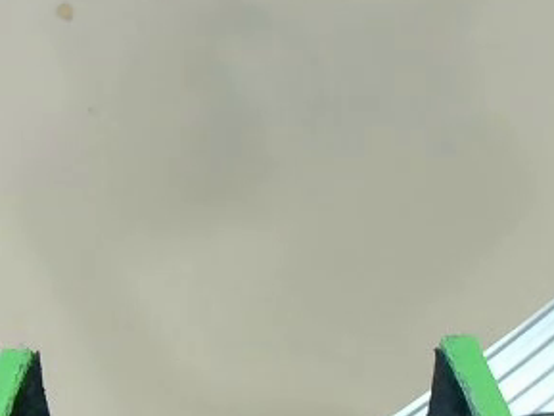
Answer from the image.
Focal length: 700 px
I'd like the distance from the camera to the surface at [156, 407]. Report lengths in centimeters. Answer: That's 64.2 centimeters.
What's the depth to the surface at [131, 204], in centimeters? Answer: About 64.1 centimeters.
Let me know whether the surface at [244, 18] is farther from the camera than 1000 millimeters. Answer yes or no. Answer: no
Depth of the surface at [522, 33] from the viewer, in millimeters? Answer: The depth is 610 millimeters.
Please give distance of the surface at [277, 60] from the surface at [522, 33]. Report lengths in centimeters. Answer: Just about 23.2 centimeters.
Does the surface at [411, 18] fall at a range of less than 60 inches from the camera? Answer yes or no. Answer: yes
